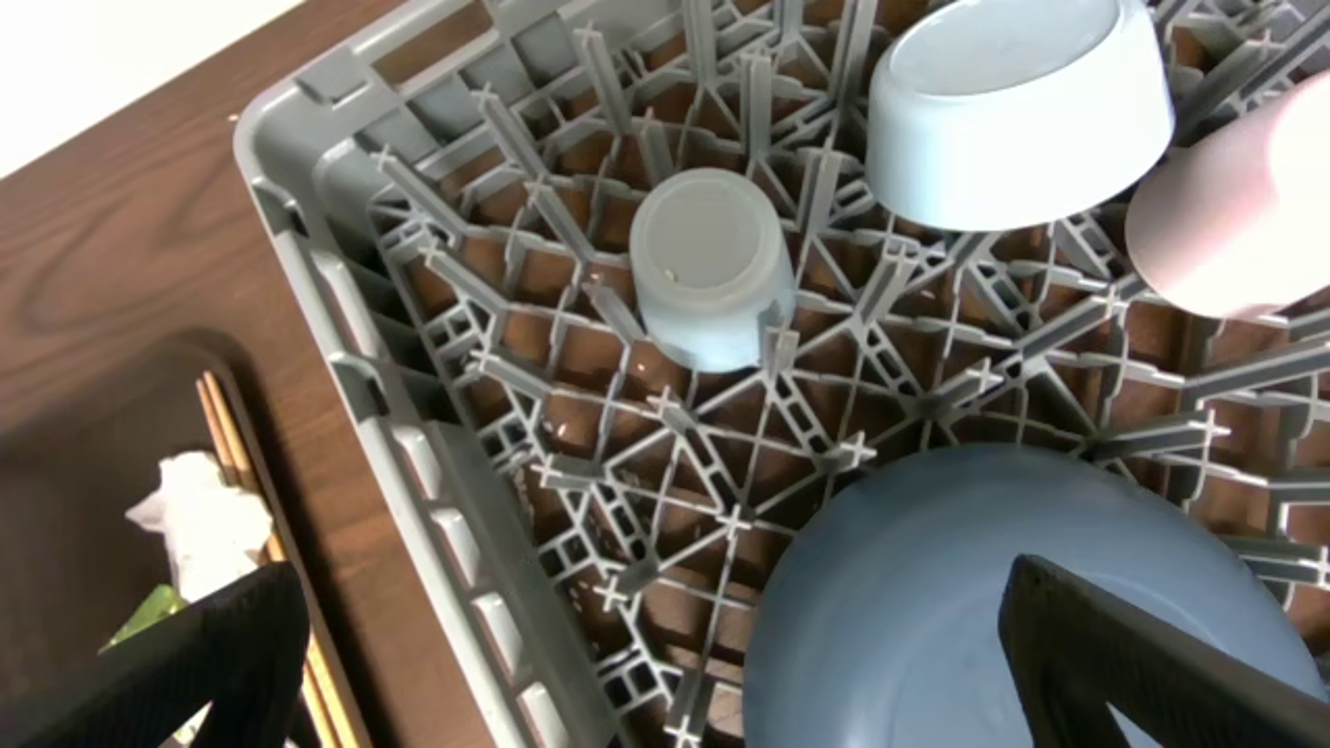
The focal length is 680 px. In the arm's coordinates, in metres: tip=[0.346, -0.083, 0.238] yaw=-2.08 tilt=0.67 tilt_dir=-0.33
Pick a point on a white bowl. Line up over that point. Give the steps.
White bowl: at (1019, 100)
Going straight down, the gripper lands at: (732, 556)
Error right in the image ≈ 0.108 m
Error up in the image ≈ 0.158 m
Image right, in the arm's axes = (cos(yaw), sin(yaw)) = (cos(-2.08), sin(-2.08)) = (-0.487, -0.873)
Image up, in the arm's axes = (-sin(yaw), cos(yaw)) = (0.873, -0.487)
Move = error right × image right + error up × image up = 0.108 × (-0.487, -0.873) + 0.158 × (0.873, -0.487) = (0.085, -0.171) m
New position = tip + move = (0.346, -0.083) + (0.085, -0.171) = (0.431, -0.254) m
Length of the move = √(0.085² + (-0.171)²) = 0.191 m
Lined up already (within 0.02 m)? 0.191 ≥ 0.02, so no
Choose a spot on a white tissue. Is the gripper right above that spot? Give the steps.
White tissue: at (210, 518)
Going straight down, the gripper lands at: (732, 556)
Error right in the image ≈ -0.276 m
Error up in the image ≈ 0.017 m
Image right, in the arm's axes = (cos(yaw), sin(yaw)) = (cos(-2.08), sin(-2.08)) = (-0.487, -0.873)
Image up, in the arm's axes = (-sin(yaw), cos(yaw)) = (0.873, -0.487)
Move = error right × image right + error up × image up = -0.276 × (-0.487, -0.873) + 0.017 × (0.873, -0.487) = (0.149, 0.233) m
New position = tip + move = (0.346, -0.083) + (0.149, 0.233) = (0.495, 0.150) m
Length of the move = √(0.149² + 0.233²) = 0.277 m
Lined up (within 0.02 m)? 0.277 ≥ 0.02, so no
